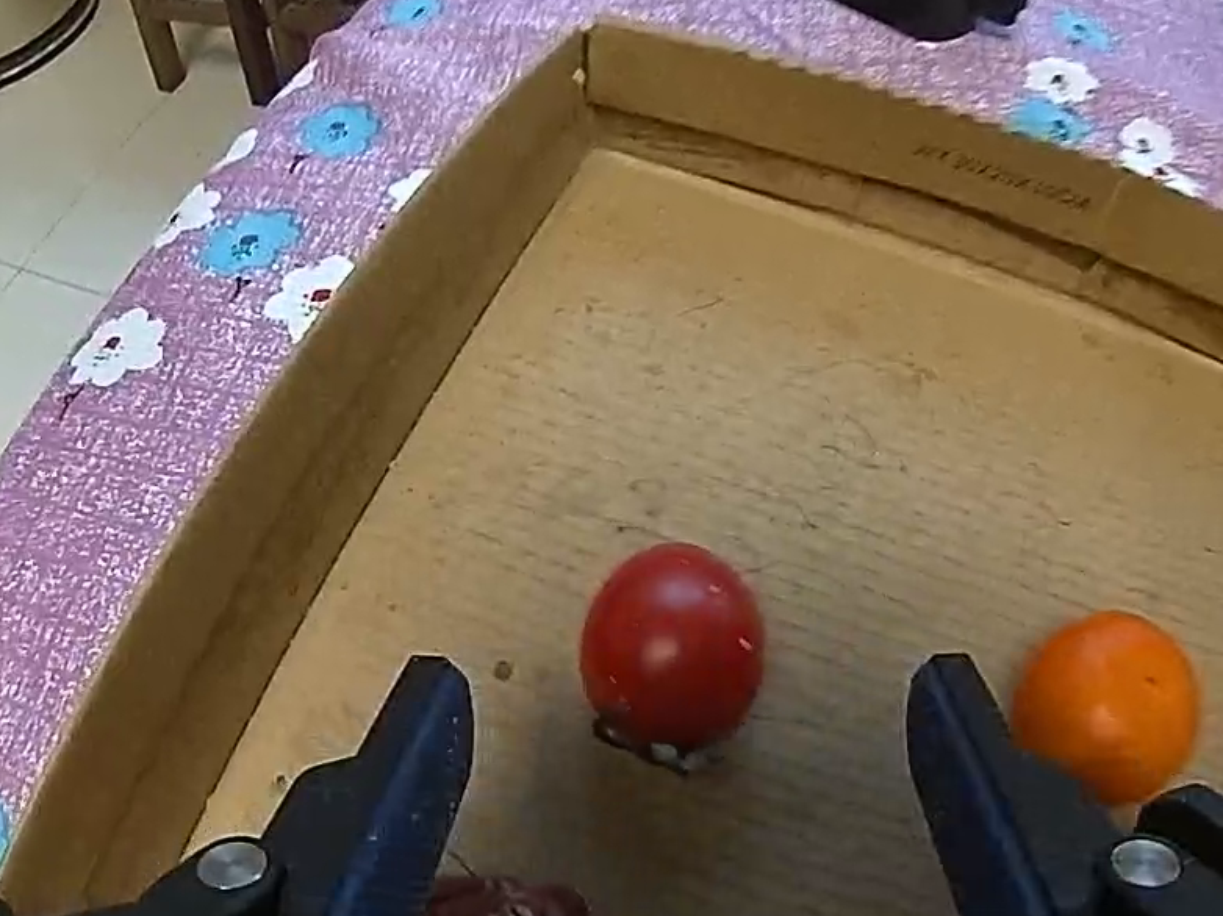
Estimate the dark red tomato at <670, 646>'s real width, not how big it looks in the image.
2.7 centimeters
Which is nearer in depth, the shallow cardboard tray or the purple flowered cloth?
the shallow cardboard tray
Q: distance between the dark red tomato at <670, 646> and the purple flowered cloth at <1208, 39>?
31.6 centimeters
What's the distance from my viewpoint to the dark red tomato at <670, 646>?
13.7 centimeters
